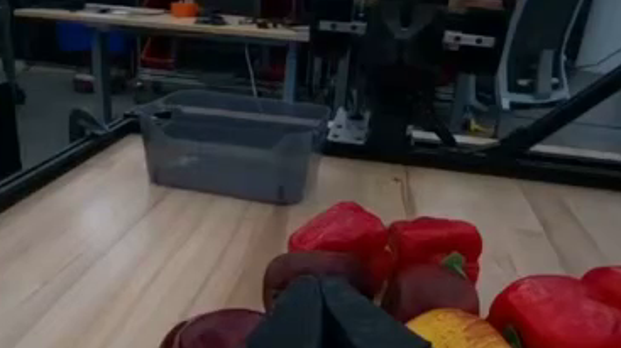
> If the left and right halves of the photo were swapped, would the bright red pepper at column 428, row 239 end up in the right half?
No
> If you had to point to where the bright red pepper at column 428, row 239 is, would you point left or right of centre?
Right
